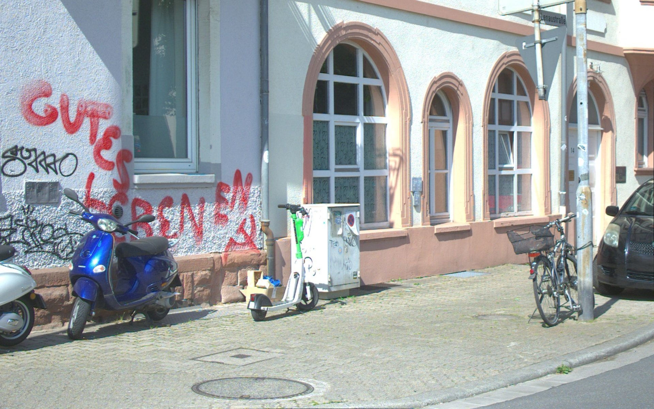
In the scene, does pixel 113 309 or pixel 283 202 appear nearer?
pixel 113 309

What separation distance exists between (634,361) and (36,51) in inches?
240

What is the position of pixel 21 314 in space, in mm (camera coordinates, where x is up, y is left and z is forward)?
(-949, 2536, 9748)

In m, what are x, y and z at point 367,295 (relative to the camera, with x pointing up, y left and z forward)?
(-1.17, -0.53, 14.46)

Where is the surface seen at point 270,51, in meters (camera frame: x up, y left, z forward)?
(1.73, 0.64, 13.70)

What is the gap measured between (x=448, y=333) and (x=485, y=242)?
6.91 meters

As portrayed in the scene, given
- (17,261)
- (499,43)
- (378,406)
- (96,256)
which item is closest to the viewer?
(378,406)

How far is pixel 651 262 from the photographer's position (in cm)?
1377

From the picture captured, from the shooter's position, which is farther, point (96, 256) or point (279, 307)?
point (279, 307)

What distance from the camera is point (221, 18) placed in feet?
42.7

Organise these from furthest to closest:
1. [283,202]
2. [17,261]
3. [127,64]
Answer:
[283,202] > [127,64] > [17,261]

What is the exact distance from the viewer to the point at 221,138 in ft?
42.8

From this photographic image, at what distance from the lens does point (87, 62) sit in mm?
11352

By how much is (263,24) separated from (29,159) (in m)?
3.81

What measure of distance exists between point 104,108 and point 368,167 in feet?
16.7

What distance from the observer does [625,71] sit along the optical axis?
22819mm

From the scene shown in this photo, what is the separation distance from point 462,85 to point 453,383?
30.4 ft

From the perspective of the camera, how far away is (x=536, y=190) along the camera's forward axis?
67.0 ft

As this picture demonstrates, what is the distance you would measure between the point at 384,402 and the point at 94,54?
5.13 m

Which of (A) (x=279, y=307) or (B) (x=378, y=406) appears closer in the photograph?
(B) (x=378, y=406)

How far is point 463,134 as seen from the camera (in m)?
18.0

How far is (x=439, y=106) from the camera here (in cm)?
1695

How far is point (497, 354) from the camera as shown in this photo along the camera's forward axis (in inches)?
395
